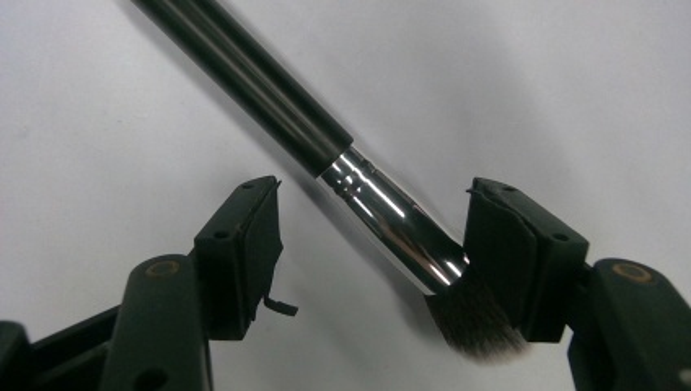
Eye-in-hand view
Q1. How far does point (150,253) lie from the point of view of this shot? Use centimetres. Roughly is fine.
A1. 11

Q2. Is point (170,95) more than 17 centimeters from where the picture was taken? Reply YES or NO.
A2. NO

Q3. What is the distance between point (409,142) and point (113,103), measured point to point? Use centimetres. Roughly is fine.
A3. 9

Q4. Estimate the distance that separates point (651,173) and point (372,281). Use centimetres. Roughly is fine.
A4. 11

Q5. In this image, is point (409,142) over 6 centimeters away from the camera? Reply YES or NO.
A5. YES

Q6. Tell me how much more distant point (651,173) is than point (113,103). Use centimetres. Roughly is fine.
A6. 3

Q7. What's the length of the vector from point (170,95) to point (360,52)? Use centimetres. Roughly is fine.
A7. 6

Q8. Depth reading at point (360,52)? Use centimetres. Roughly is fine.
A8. 11

